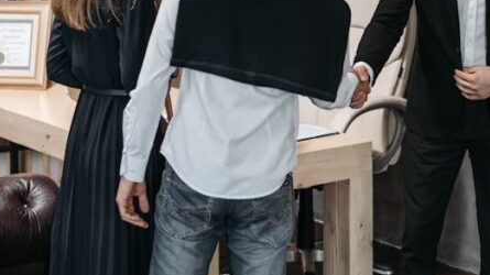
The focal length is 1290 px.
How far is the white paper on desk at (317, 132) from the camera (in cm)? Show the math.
Edge pixels: (297, 132), (339, 132)
Actual size ~ 12.4 cm
Apparent size = 339 - 297 = 42 px
Depth = focal length * actual size / apparent size = 1290 * 12.4 / 42 = 380.9 cm
